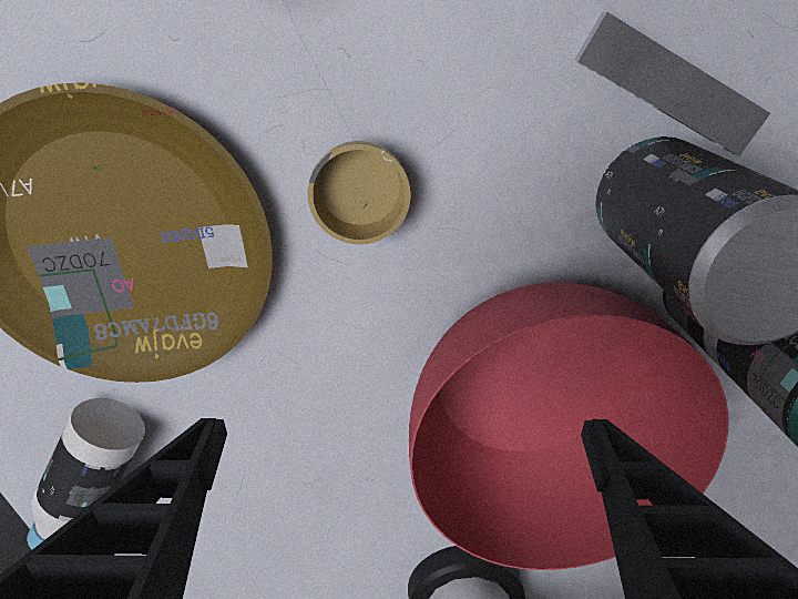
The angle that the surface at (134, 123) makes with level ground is 28 deg.
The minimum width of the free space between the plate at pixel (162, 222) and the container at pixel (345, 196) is 1 in.
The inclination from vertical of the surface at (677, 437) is 11 deg.
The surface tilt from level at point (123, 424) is 90 deg.
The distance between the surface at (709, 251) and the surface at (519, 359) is 7 in.
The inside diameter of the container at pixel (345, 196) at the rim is 2 in.
